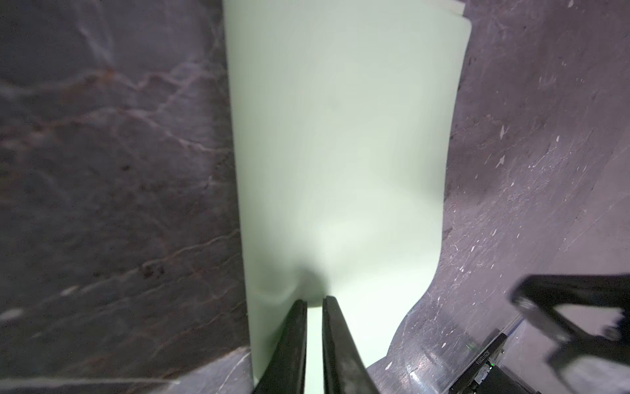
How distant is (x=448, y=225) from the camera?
0.474 feet

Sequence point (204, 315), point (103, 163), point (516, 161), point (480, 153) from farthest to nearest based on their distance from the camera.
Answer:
point (516, 161), point (480, 153), point (204, 315), point (103, 163)

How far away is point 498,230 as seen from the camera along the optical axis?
0.21 m

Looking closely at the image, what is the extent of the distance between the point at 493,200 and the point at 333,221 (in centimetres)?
16.0

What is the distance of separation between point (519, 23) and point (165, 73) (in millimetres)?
157

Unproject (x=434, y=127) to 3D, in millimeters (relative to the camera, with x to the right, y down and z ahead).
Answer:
(55, -25, 100)

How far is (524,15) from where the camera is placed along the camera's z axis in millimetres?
108

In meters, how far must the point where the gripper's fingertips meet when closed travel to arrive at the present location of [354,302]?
0.03

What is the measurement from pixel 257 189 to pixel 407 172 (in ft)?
0.22

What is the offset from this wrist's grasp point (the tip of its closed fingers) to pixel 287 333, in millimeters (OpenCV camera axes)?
(-8, -4, -18)

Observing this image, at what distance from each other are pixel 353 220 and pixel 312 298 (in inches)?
1.44

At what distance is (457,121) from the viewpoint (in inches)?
4.30

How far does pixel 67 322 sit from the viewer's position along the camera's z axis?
0.174 feet

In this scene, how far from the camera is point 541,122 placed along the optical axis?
17.0 centimetres

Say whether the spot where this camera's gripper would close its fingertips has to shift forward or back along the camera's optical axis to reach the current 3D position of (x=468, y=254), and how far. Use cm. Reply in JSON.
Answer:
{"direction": "forward", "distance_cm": 9.0}

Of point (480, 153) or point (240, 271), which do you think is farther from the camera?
point (480, 153)

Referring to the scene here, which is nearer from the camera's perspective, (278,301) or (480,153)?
(278,301)

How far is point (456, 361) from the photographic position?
1.028 feet

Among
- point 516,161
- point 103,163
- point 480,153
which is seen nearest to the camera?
point 103,163

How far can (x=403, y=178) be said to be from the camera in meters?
0.10

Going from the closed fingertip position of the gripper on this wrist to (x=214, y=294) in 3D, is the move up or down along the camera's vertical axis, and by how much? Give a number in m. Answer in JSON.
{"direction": "up", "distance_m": 0.018}

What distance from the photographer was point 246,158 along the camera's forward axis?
0.06 meters

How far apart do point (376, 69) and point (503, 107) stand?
0.11m

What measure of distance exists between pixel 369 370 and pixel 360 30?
7.53 inches

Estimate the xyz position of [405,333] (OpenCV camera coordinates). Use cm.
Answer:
(7.0, 10.5, 17.0)

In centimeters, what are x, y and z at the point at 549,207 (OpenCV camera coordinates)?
(30.3, 2.5, 28.3)

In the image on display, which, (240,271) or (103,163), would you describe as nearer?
(103,163)
